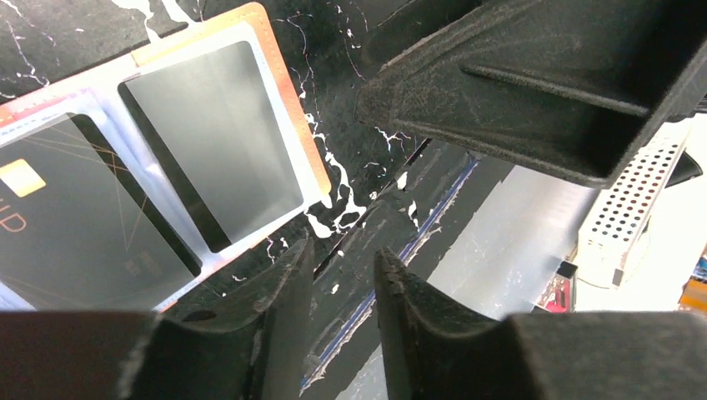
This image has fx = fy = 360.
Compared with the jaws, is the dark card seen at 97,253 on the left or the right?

left

